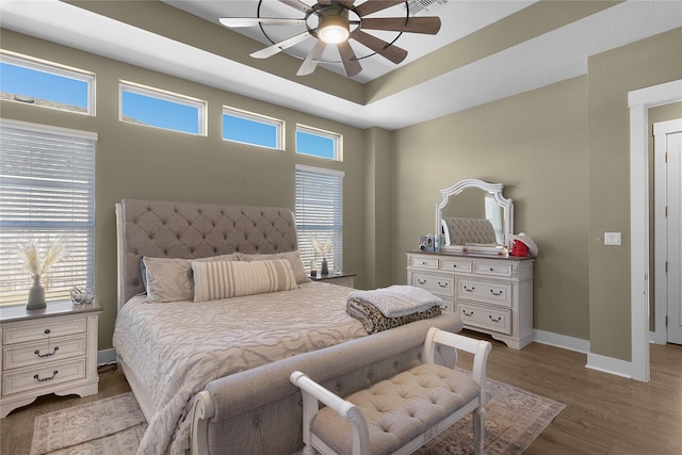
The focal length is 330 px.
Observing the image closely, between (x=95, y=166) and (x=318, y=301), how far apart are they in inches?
94.9

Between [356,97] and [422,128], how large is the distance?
1.26 m

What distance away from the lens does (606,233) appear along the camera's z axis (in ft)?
9.75

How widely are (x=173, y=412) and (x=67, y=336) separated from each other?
1.76 metres

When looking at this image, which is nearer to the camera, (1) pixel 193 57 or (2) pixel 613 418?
(2) pixel 613 418

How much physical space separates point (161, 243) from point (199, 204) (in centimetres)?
59

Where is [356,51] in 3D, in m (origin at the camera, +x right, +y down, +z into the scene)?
(0.17, -1.96, 3.63)

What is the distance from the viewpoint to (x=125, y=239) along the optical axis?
9.60ft

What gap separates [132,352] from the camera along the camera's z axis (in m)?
2.23

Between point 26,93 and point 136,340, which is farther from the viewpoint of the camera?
point 26,93

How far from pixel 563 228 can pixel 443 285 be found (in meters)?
1.46

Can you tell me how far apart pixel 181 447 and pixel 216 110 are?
11.2 feet

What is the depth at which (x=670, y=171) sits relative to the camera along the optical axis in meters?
3.66

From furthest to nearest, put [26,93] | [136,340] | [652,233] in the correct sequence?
1. [652,233]
2. [26,93]
3. [136,340]

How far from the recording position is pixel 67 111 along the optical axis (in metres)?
2.90

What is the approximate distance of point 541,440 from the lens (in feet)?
6.56

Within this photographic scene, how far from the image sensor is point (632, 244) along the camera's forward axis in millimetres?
2812

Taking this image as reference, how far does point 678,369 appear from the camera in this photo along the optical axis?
2986 mm

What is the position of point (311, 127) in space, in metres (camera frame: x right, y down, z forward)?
(-0.42, -1.43, 4.65)

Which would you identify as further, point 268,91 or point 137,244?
point 268,91

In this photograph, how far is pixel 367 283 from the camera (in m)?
5.17

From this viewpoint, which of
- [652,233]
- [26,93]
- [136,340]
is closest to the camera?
[136,340]

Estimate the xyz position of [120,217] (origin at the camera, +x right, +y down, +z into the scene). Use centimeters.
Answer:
(-201, -9, 298)
